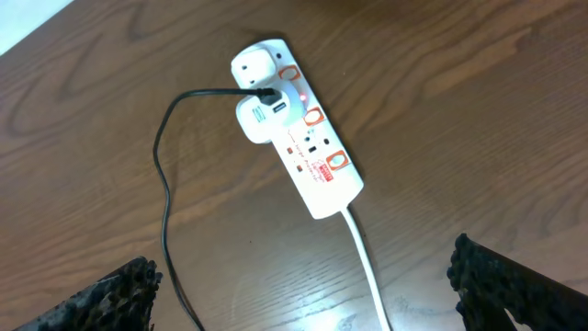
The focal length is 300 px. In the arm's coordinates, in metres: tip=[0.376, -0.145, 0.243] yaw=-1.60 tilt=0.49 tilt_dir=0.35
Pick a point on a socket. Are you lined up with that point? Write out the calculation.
Socket: at (299, 124)
Spot straight below the gripper: (333, 203)
Gap right in the picture ≈ -0.037 m
Gap up in the picture ≈ 0.084 m
Picture right, in the arm's axes = (cos(yaw), sin(yaw)) = (cos(-1.60), sin(-1.60)) = (-0.029, -1.000)
Picture up, in the arm's axes = (-sin(yaw), cos(yaw)) = (1.000, -0.029)
Move = gap right × picture right + gap up × picture up = -0.037 × (-0.029, -1.000) + 0.084 × (1.000, -0.029) = (0.085, 0.035) m
Target = tip + move = (0.376, -0.145) + (0.085, 0.035) = (0.461, -0.110) m
Length of the move = √(0.085² + 0.035²) = 0.092 m
Lined up (within 0.02 m)? 0.092 ≥ 0.02, so no
